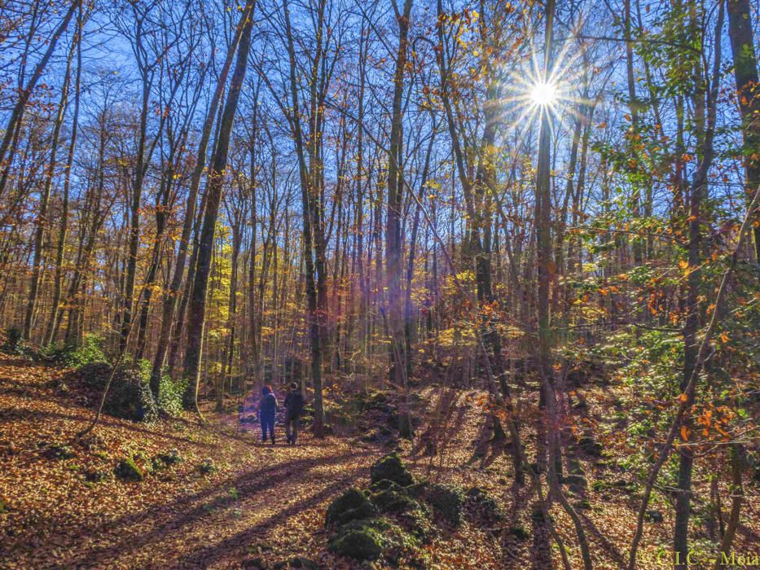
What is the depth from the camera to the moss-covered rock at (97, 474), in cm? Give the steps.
Edges: (84, 473), (107, 477)
Physical size parallel to the image plane ≈ 34.4 cm
Size in the image = √((107 - 84)² + (477 - 473)²) = 23 px
Focal length ≈ 400 px
Distance = focal length · physical size / size in the image = 400 · 34.4 / 23 = 598.3 cm
